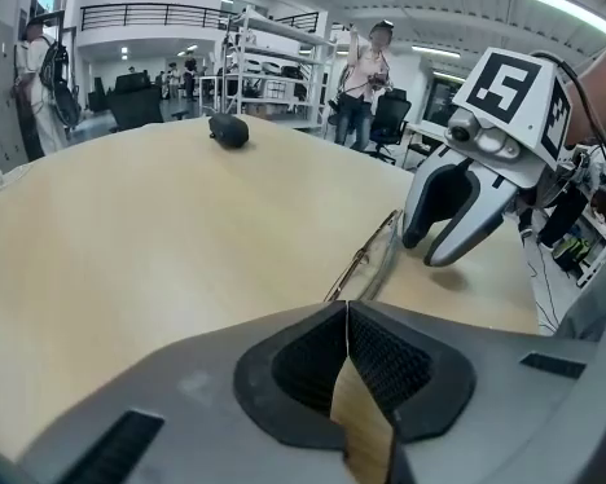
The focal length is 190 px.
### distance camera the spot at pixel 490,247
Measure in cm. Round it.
Estimated at 20 centimetres.

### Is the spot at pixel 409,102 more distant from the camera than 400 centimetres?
No.

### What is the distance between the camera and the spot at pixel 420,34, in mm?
Close to 2305 millimetres.

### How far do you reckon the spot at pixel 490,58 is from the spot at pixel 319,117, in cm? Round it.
The distance is about 447 centimetres.

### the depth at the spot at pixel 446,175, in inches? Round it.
Close to 6 inches.

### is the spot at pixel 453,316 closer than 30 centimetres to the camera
Yes.

